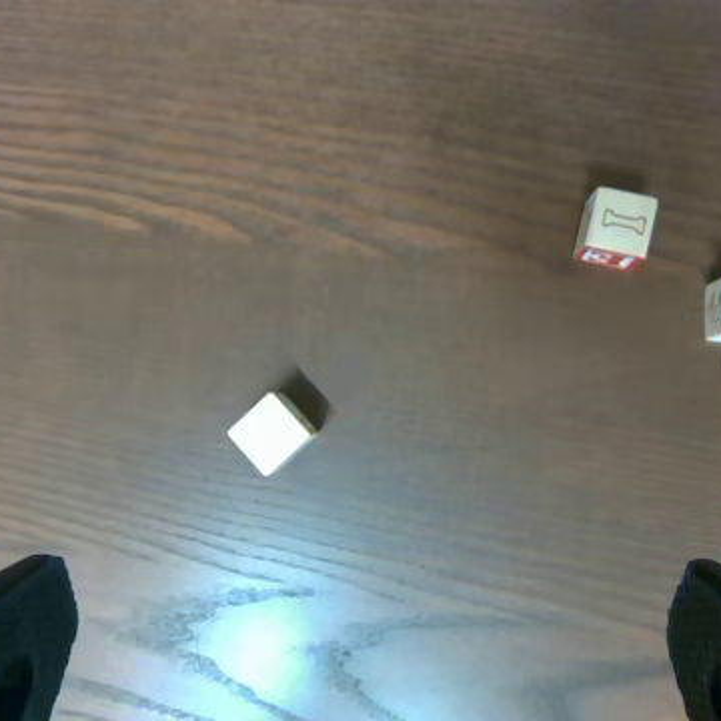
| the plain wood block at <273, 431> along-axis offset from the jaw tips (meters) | 0.201 |
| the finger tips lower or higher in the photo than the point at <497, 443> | lower |
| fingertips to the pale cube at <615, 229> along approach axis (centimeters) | 23.7 |
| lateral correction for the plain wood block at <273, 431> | left |
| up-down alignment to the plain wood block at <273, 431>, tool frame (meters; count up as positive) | -0.100 |
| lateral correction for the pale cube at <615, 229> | right |
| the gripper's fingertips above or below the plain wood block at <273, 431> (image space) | below |
